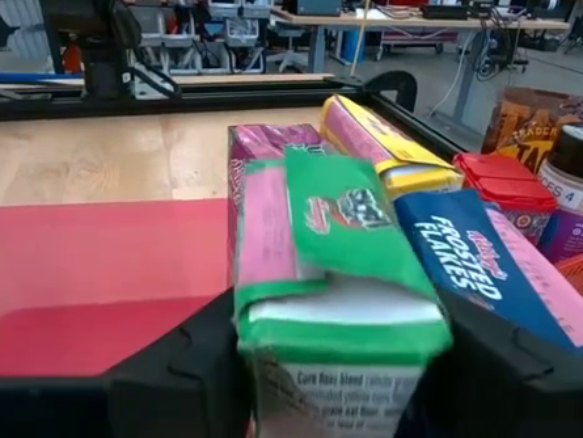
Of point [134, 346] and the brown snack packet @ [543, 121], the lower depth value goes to point [134, 346].
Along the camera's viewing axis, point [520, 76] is 4002 mm out.
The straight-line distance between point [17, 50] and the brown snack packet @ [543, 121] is 2948 mm.
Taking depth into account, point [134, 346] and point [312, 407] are 196 mm apart.
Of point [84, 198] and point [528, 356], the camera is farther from point [84, 198].
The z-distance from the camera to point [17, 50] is 2449 mm.
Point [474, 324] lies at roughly 75 mm from the camera.
